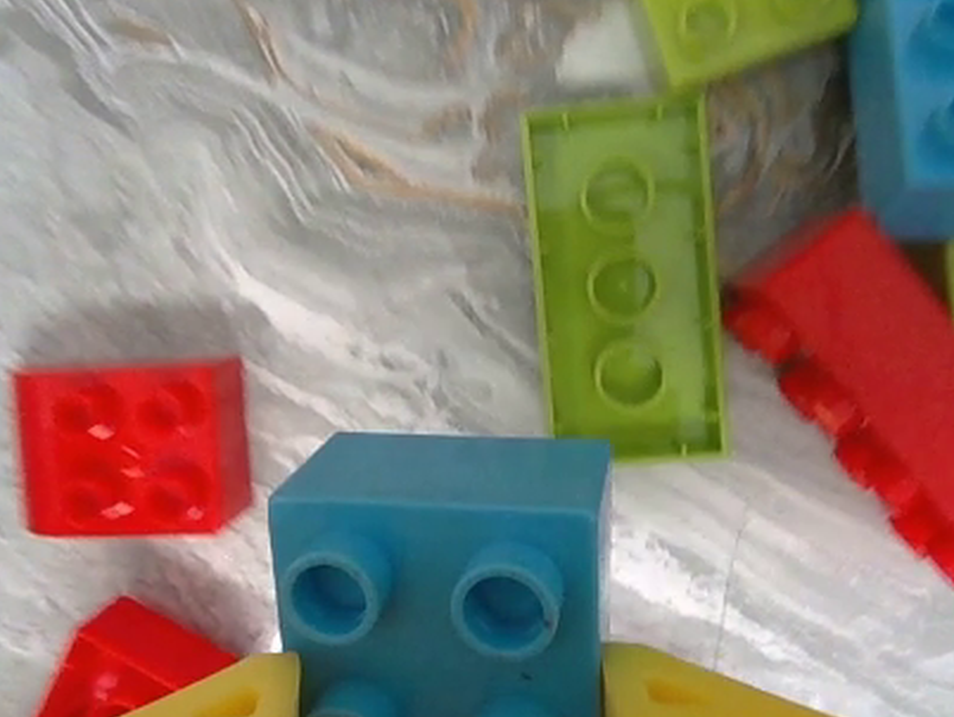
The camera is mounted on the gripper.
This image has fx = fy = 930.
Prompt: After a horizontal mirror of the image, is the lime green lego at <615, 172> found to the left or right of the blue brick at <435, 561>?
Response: left

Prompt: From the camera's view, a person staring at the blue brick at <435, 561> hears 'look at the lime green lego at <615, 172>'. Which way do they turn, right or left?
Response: right

